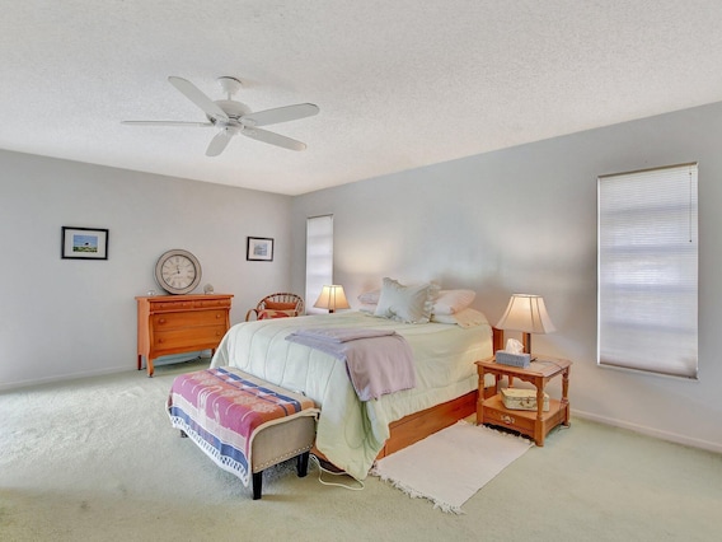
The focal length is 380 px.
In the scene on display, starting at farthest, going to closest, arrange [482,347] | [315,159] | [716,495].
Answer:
1. [315,159]
2. [482,347]
3. [716,495]

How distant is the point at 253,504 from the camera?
205 centimetres

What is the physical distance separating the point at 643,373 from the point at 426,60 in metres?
2.83

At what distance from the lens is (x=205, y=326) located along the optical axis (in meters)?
4.95

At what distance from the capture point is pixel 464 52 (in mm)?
2117

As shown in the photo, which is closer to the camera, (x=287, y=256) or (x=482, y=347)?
(x=482, y=347)

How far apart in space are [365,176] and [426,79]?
261 centimetres

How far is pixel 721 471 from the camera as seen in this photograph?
246 cm

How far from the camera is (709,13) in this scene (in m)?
1.80

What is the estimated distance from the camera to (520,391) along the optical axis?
10.4 ft

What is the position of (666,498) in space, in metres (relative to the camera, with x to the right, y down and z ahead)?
(1.71, 1.27, 2.17)

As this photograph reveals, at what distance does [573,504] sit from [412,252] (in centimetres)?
296

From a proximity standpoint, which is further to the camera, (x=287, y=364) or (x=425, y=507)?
(x=287, y=364)

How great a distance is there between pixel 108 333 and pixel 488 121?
15.6 feet

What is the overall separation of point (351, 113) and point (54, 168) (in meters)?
3.52

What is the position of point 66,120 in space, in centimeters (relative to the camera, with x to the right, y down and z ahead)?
(-240, -123, 309)

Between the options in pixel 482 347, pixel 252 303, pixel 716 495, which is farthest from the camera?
pixel 252 303

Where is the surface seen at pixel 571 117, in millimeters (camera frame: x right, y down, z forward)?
(1654, -1206, 3040)

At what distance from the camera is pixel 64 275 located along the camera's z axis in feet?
14.0

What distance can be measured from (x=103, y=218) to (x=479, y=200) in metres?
4.32

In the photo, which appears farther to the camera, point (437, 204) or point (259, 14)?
point (437, 204)

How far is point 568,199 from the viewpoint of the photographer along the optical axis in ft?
11.2

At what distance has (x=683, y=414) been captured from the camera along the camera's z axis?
9.37 ft
